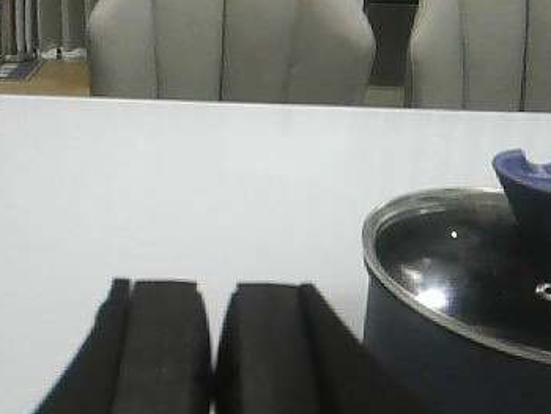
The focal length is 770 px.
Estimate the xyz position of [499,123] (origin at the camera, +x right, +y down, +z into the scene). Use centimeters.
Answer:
(25.6, -9.6, 90.3)

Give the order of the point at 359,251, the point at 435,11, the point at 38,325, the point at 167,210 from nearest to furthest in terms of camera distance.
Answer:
the point at 38,325 < the point at 359,251 < the point at 167,210 < the point at 435,11

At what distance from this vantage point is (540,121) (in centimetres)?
91.5

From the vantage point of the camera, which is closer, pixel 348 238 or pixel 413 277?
pixel 413 277

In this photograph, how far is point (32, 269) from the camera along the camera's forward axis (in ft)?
1.706

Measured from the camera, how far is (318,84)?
1301 millimetres

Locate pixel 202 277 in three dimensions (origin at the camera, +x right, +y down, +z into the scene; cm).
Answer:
(-5.0, 4.8, 52.9)

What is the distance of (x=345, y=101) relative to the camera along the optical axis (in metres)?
1.284

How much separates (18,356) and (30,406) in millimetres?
46

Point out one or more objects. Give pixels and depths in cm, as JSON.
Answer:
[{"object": "pot", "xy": [502, 367], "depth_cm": 32.6}]

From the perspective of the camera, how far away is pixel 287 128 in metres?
0.833

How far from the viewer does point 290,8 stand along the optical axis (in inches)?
51.58

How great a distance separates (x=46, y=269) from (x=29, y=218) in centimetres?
8.4

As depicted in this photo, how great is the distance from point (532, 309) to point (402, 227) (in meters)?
0.102

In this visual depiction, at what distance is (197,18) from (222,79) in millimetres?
117

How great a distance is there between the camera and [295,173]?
71.4 cm

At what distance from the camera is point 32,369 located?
0.424 m

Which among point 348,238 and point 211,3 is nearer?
point 348,238
